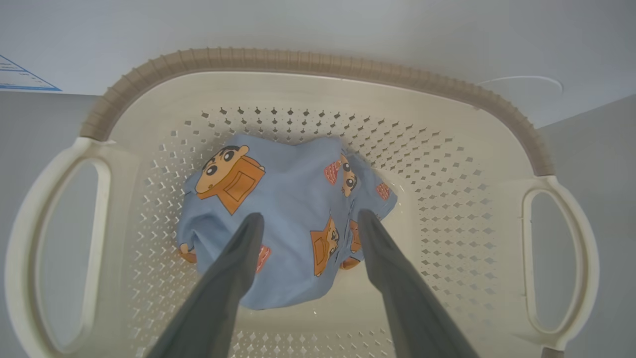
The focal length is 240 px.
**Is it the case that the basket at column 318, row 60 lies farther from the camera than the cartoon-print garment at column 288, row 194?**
No.

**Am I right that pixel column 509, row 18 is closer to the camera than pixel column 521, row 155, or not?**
Yes.

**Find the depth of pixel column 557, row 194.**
161 mm.

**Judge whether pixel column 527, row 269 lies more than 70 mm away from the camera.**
Yes.

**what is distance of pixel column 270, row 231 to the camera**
The depth is 202 mm.

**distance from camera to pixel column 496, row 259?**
That's 201 mm.

